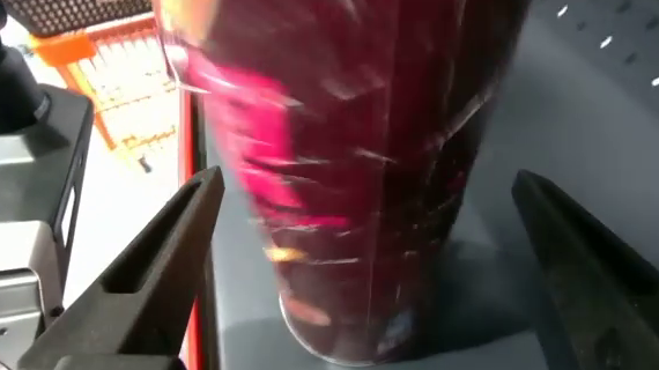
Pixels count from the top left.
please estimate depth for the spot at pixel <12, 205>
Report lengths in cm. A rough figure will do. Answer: 35 centimeters.
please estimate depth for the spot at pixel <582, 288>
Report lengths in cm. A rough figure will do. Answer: 9 centimeters.
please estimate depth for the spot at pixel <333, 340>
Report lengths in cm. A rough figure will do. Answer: 14 centimeters.
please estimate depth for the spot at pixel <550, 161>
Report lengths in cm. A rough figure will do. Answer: 23 centimeters.
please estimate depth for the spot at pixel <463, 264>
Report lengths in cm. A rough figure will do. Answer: 19 centimeters.
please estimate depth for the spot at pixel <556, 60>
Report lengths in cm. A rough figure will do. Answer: 30 centimeters.
